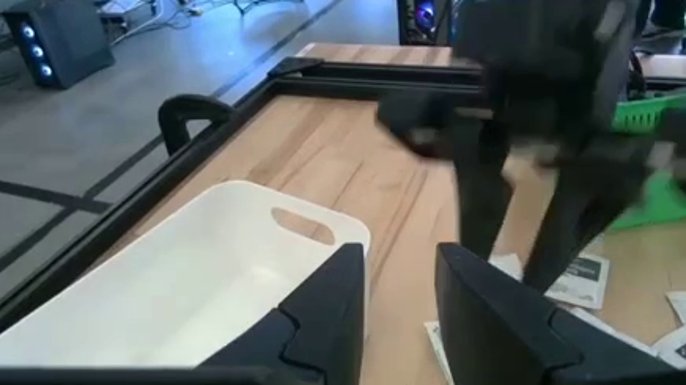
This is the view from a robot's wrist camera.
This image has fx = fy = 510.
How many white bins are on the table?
There is one white bin.
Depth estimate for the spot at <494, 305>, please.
The spot at <494, 305> sits about 7.5 cm away.
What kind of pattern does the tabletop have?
Wood grain in strips
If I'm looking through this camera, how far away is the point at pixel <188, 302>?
About 38.4 cm.
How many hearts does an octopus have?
An octopus has three hearts.
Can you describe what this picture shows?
Dark robot gripper parts reach over a wooden work surface holding an empty white bin, small white packets and something green, with computer equipment on the floor beyond.
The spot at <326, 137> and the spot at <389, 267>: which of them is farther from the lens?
The spot at <326, 137> is more distant.
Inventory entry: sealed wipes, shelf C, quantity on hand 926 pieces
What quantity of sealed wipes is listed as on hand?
926 pieces
